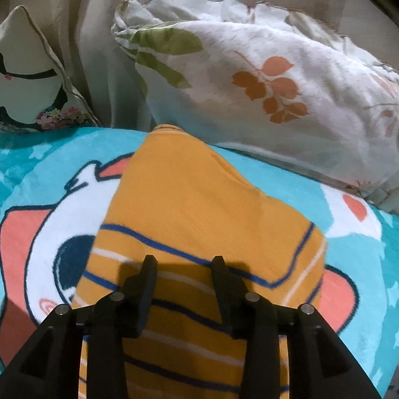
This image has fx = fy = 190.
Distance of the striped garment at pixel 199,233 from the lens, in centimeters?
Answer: It's roughly 14.2 cm from the lens.
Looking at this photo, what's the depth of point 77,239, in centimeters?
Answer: I'd say 17.6 cm.
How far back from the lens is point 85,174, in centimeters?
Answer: The depth is 22.0 cm.
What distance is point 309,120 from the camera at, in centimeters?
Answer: Somewhere near 16.7 cm.
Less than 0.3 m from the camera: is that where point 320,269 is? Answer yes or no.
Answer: Yes
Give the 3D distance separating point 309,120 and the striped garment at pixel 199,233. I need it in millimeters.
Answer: Estimated: 168 mm.
